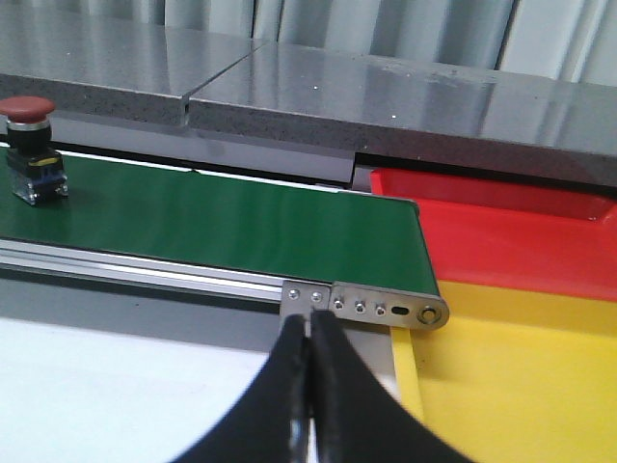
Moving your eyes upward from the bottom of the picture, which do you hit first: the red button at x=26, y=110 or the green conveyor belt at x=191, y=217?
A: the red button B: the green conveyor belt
B
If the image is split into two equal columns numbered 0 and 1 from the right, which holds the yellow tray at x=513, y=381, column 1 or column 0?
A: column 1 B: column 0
B
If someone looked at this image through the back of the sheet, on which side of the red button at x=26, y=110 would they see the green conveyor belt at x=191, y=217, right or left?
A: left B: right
A
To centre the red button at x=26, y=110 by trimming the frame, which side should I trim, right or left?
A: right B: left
A
